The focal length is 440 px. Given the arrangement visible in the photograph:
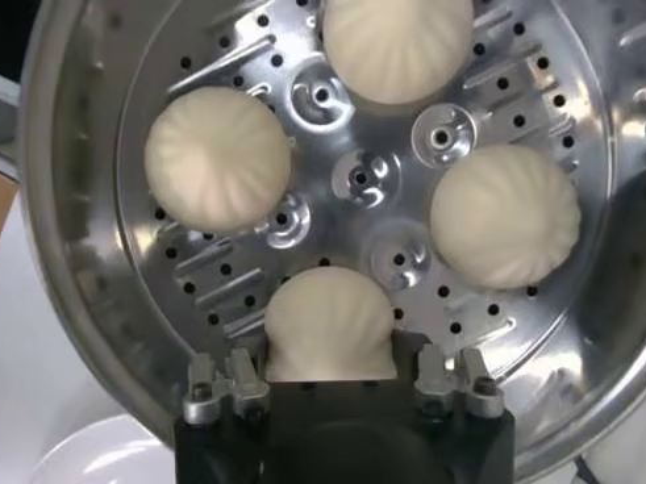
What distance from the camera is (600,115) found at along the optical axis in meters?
0.235

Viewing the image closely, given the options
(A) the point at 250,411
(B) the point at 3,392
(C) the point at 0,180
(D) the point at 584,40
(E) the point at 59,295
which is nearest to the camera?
(A) the point at 250,411

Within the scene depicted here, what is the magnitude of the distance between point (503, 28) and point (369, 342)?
19.0 centimetres

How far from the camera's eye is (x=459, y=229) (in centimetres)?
21.7

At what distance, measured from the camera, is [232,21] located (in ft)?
0.802

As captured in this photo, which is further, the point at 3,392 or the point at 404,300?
the point at 3,392

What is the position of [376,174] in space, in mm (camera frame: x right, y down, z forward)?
(31, -39, 250)

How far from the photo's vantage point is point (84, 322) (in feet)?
0.617

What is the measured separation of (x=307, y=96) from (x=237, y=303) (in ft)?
0.415

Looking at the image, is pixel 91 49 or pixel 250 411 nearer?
pixel 250 411

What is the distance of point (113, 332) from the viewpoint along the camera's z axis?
207mm

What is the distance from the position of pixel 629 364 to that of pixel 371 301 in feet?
0.401

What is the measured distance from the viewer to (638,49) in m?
0.207

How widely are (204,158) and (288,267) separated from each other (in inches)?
3.27

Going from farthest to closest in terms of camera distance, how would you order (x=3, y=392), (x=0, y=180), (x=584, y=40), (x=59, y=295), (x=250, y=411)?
(x=0, y=180)
(x=3, y=392)
(x=584, y=40)
(x=59, y=295)
(x=250, y=411)

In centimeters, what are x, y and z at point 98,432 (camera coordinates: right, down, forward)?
(-20.7, 17.5, 39.1)

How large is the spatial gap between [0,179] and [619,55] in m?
1.392

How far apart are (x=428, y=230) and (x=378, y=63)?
9.5cm

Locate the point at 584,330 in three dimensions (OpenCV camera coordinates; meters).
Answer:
(0.136, 0.046, 0.223)

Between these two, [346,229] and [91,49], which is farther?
[346,229]

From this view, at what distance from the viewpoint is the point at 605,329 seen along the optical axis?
211 mm

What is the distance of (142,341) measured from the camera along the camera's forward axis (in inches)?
9.15

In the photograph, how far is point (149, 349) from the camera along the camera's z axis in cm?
23.5
